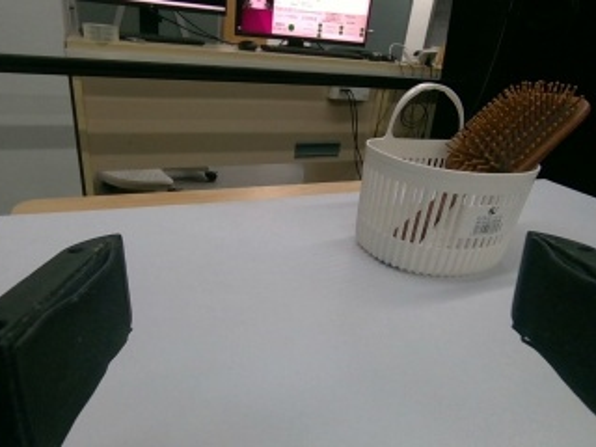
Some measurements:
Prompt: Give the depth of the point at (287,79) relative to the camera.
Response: Around 1.197 m.

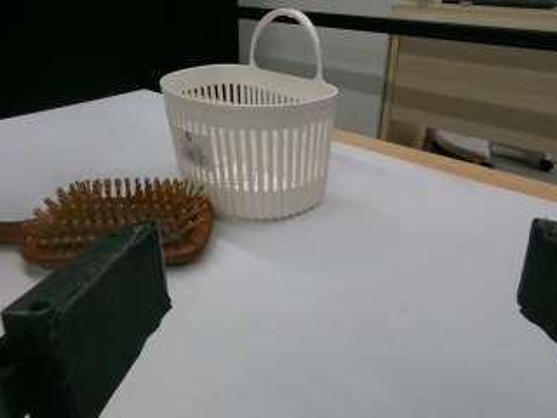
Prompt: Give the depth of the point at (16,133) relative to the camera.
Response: Around 0.510 m.

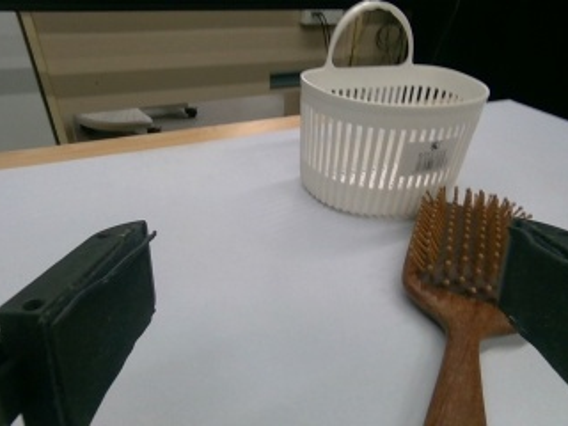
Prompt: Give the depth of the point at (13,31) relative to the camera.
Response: Around 1.105 m.

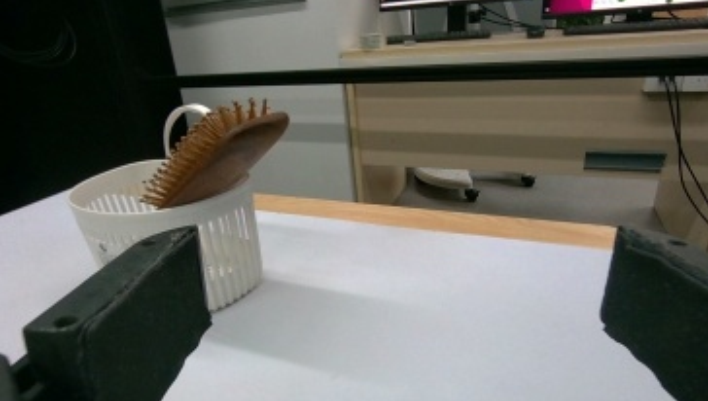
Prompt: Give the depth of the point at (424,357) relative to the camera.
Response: Around 0.281 m.

